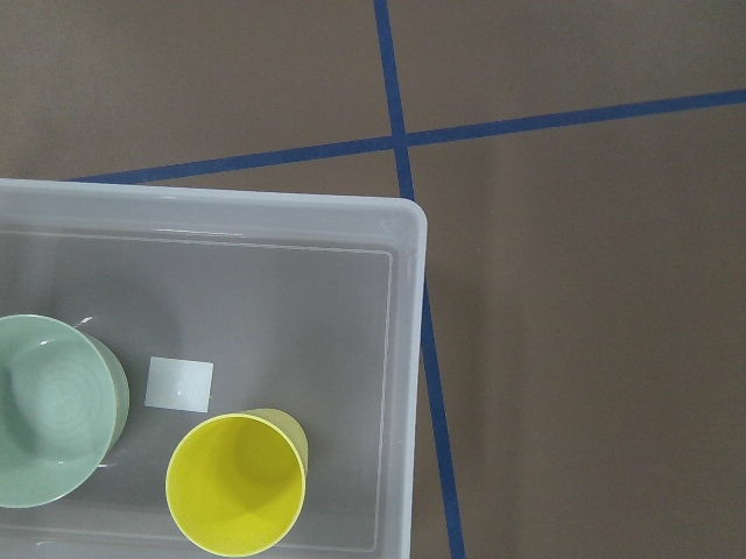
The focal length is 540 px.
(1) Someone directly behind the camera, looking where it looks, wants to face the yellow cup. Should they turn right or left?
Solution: left
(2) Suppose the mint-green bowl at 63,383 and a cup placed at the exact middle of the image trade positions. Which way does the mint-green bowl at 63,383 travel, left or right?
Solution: right
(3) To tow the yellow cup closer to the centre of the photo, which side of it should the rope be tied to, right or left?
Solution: right
